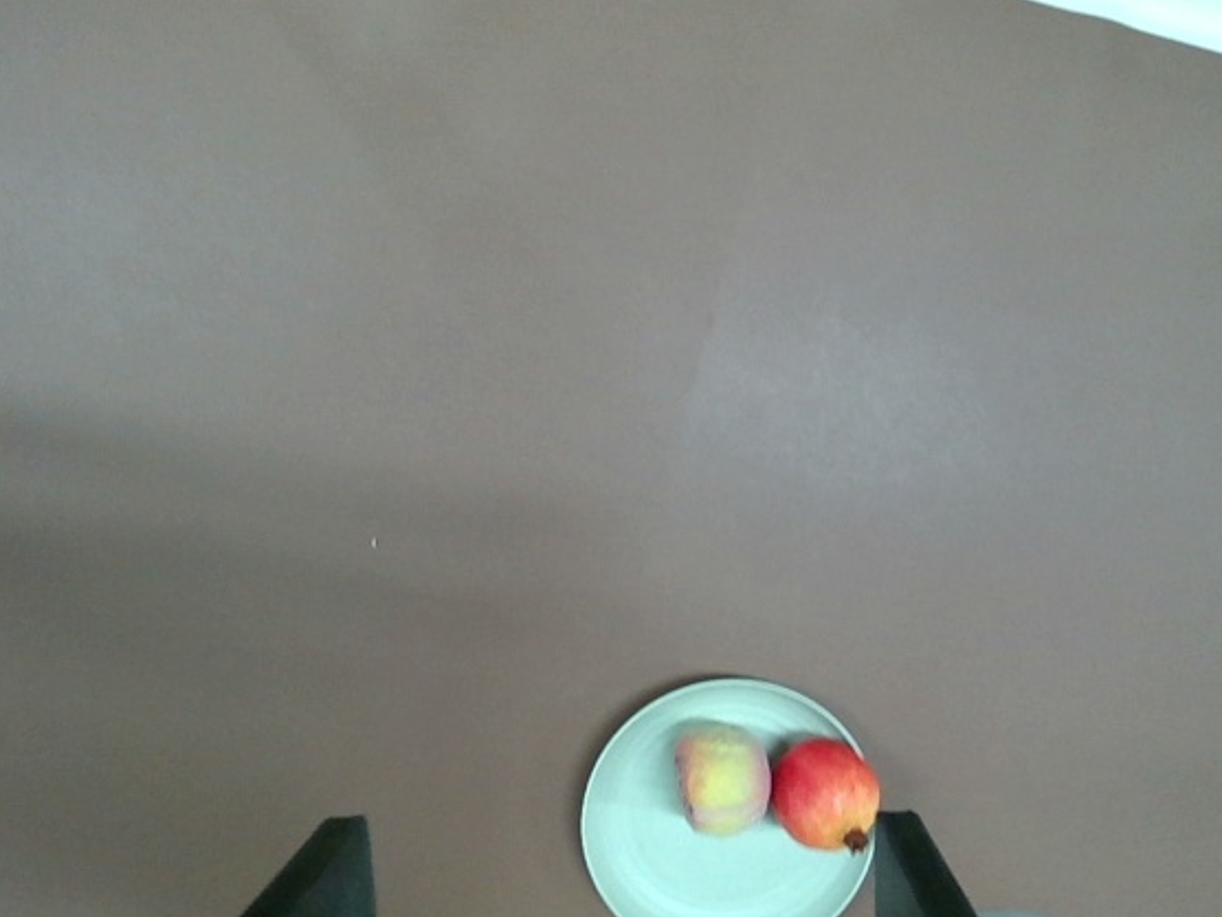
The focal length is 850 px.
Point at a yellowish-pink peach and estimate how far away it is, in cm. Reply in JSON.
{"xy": [719, 779], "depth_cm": 60.9}
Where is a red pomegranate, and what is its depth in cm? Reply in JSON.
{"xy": [825, 797], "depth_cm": 60.2}
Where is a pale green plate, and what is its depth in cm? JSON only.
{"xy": [689, 889], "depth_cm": 66.4}
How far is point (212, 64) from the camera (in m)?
0.59
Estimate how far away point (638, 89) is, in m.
0.60
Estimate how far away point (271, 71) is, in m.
0.59
